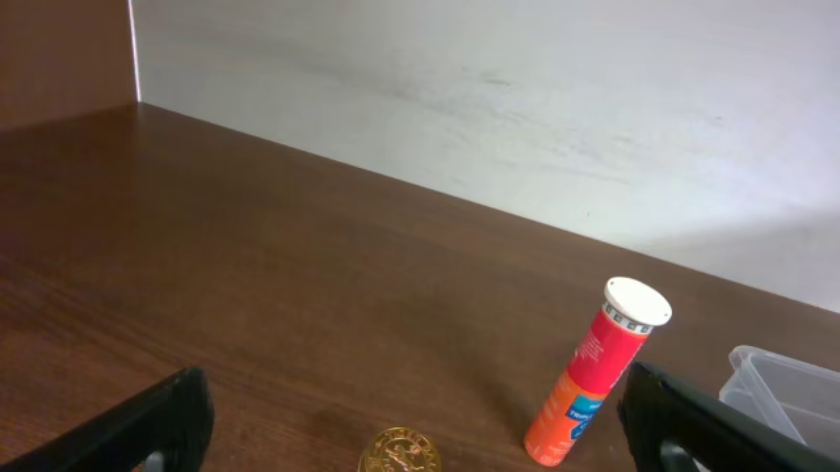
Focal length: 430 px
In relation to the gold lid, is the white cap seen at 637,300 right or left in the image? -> Right
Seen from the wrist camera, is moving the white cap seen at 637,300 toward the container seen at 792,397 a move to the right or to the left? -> Right
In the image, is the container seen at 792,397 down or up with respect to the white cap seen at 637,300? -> Down
